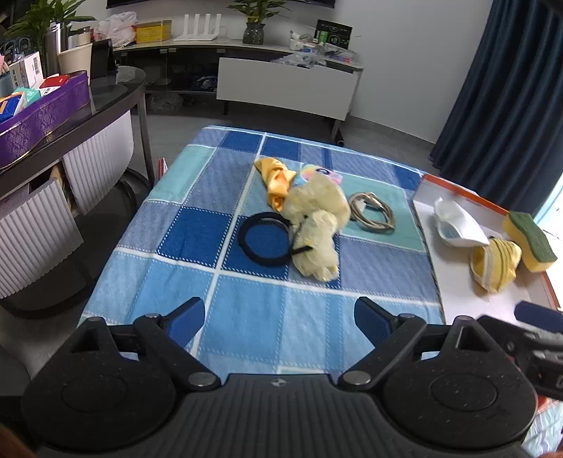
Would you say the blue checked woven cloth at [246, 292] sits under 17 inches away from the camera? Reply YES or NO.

YES.

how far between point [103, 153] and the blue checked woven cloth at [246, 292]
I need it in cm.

43.3 centimeters.

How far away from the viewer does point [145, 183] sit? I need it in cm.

80.5 centimeters.

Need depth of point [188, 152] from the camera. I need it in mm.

337 millimeters.

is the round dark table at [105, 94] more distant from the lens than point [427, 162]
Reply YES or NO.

NO.

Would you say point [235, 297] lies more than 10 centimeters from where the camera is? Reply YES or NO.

YES.

